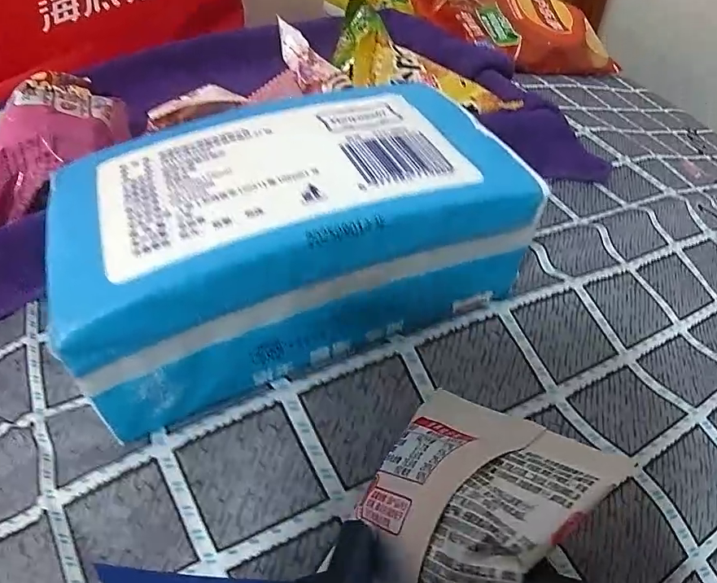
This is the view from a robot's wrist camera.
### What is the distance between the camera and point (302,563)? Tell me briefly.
Point (302,563) sits 121 millimetres from the camera.

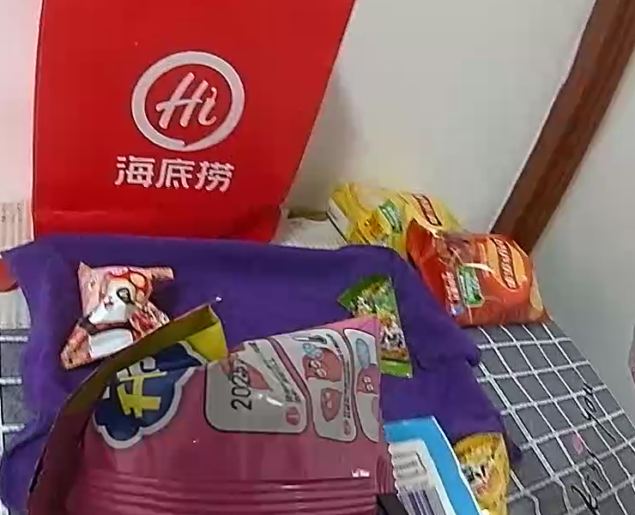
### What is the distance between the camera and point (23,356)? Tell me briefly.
Point (23,356) sits 300 millimetres from the camera.

